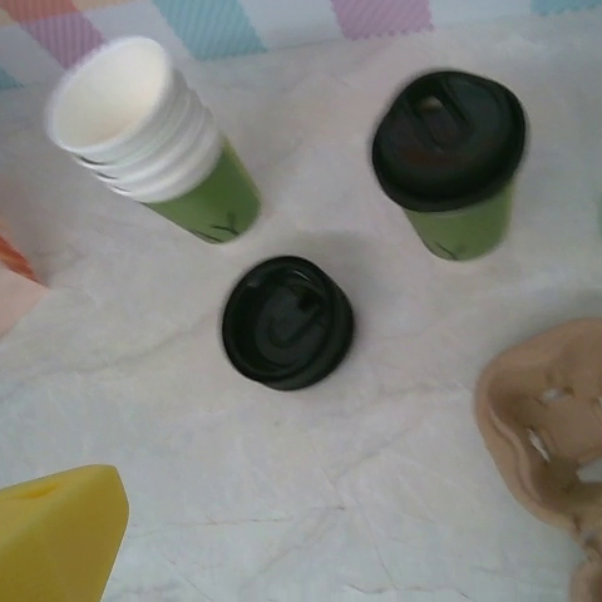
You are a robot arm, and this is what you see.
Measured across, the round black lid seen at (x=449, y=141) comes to 8.1 cm.
